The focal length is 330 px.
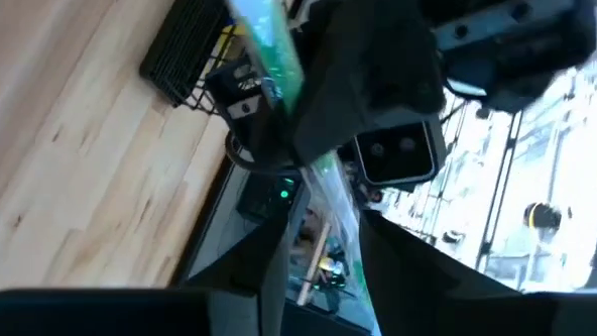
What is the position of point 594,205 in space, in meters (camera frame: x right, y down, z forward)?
(2.737, 0.346, 3.053)

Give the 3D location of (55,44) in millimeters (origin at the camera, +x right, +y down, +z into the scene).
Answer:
(-189, -96, 249)

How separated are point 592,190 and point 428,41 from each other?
4.04m

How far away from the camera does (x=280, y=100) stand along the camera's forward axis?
10.8cm

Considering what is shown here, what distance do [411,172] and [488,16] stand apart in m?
0.09

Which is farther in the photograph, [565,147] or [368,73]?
[565,147]

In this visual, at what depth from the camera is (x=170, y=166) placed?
0.44 metres

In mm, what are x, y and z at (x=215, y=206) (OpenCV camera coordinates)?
(-146, 67, 571)

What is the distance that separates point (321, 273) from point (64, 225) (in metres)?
3.06

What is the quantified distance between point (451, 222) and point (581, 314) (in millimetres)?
4737

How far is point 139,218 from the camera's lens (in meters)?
0.41

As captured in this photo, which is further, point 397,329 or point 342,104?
point 342,104

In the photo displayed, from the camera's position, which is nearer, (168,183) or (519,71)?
(519,71)

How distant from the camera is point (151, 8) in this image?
1.067 feet

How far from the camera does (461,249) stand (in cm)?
411.5

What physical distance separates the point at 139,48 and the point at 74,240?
0.674 feet

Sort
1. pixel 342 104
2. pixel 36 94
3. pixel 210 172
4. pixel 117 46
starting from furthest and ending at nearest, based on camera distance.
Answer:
1. pixel 210 172
2. pixel 117 46
3. pixel 36 94
4. pixel 342 104

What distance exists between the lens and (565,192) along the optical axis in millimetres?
3319

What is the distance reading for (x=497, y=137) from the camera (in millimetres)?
4169

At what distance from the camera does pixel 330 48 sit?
114 millimetres

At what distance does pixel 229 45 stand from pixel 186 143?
14.6 cm

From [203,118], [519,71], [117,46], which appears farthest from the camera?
[203,118]

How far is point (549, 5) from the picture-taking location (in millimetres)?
124
